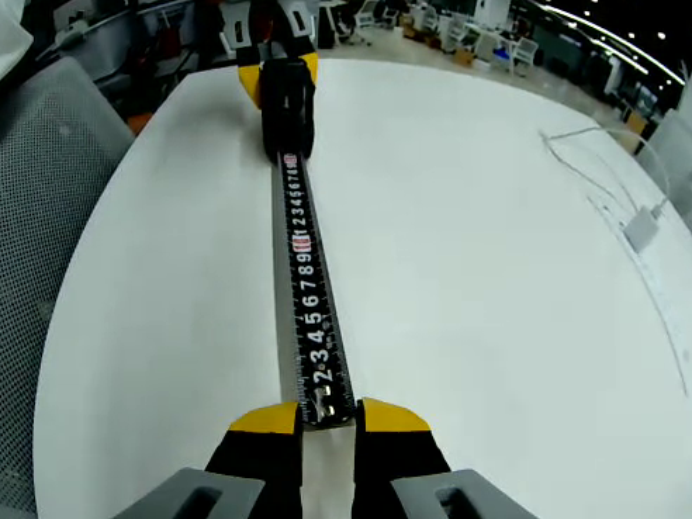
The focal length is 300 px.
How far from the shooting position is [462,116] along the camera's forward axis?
0.37 meters

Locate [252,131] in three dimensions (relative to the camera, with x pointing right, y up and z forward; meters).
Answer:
(-0.098, 0.136, 0.284)

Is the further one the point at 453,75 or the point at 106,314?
the point at 453,75

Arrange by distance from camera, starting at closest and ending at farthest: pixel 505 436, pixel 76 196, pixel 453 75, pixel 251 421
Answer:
pixel 251 421, pixel 505 436, pixel 76 196, pixel 453 75

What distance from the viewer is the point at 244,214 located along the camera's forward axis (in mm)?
209

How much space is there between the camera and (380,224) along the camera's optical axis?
0.22 metres

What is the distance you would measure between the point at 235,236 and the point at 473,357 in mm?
173

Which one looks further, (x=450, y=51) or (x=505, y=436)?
(x=450, y=51)

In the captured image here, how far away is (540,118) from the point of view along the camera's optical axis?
18.15 inches

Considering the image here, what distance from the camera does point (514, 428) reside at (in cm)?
13.4

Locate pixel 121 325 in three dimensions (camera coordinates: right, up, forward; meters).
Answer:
(-0.138, -0.042, 0.143)

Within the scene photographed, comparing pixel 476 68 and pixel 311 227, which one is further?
pixel 476 68

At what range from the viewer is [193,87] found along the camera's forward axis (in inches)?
14.86

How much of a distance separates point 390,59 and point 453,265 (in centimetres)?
323.4

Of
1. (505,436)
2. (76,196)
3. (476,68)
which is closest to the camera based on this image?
(505,436)

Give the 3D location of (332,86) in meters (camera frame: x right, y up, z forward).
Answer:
(-0.017, 0.252, 0.382)

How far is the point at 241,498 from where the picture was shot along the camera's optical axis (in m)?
0.05

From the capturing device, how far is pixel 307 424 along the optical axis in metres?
0.11

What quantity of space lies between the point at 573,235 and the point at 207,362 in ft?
1.11

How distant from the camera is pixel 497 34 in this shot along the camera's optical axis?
265.3cm

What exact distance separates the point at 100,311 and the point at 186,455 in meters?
0.11

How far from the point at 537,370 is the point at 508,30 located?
195.07 inches

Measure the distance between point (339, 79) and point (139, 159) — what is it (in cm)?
31.7
